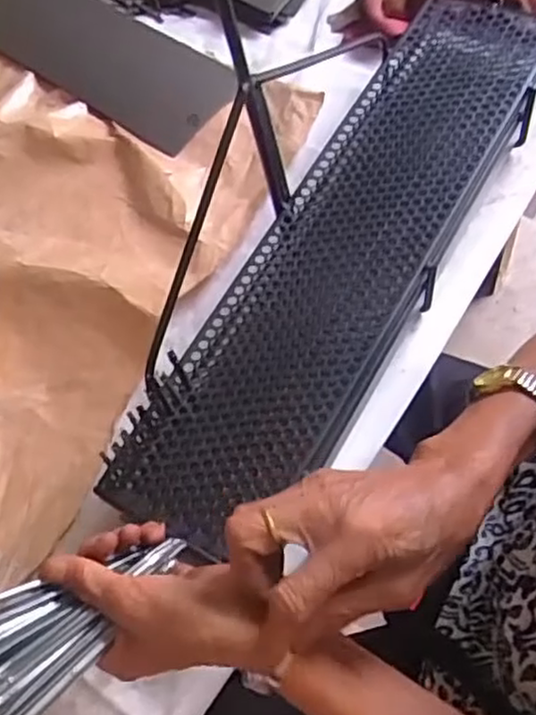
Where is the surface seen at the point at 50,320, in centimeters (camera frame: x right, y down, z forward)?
(-22.4, -3.9, 72.6)

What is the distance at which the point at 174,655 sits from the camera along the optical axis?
0.385 meters

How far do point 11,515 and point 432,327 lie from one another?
43.7 centimetres

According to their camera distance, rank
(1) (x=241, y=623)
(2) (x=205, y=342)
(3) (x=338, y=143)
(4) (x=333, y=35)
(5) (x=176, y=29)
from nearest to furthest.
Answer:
(1) (x=241, y=623) < (2) (x=205, y=342) < (3) (x=338, y=143) < (4) (x=333, y=35) < (5) (x=176, y=29)

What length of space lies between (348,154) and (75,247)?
1.036 feet

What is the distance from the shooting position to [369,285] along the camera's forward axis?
24.03 inches

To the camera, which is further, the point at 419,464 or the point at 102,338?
the point at 102,338

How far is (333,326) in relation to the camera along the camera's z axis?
60.3 cm

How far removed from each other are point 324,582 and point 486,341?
108.0 cm

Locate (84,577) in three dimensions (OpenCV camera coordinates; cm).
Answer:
(-10.4, 12.4, 39.9)

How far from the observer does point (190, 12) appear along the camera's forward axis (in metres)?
0.939

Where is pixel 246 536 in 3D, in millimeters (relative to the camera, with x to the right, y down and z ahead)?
(-11, 90, 356)

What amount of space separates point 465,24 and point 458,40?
23 millimetres

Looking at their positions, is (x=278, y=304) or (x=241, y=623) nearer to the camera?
(x=241, y=623)

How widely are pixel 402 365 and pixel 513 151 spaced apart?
25.3 centimetres

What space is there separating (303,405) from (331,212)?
0.191 m

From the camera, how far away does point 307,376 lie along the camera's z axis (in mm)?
592

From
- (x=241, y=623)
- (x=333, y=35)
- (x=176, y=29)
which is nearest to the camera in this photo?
(x=241, y=623)

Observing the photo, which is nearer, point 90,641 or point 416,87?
point 90,641

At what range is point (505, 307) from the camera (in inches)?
52.09

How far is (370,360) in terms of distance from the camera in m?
0.588

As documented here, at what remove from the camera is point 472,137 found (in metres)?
0.694

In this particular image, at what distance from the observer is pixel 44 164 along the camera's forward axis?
32.97 inches
